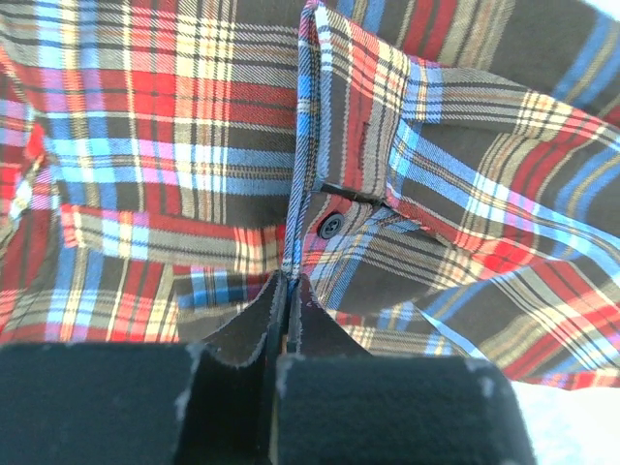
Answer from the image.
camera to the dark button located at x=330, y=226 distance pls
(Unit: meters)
0.179
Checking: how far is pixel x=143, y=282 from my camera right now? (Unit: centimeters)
20.8
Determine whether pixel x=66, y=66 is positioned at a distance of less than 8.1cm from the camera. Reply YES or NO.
NO
